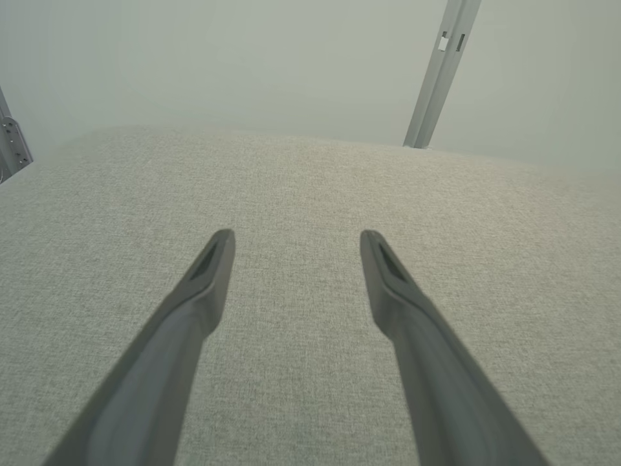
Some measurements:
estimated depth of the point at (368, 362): 0.183 m
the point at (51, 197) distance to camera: 0.251 m
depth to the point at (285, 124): 0.721 m
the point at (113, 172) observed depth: 0.292 m
